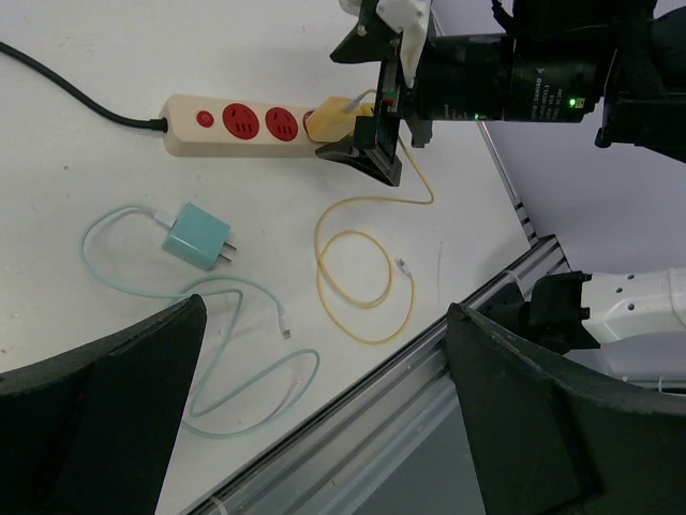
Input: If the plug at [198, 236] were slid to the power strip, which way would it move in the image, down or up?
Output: up
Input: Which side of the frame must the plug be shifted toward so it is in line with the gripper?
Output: right
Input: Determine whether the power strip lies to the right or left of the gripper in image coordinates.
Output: left
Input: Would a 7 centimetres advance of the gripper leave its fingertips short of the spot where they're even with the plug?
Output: Yes
